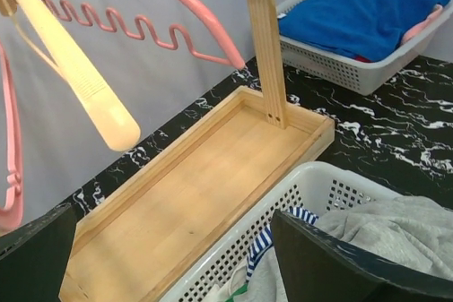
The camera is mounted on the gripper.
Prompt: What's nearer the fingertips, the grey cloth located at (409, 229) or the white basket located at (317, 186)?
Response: The grey cloth

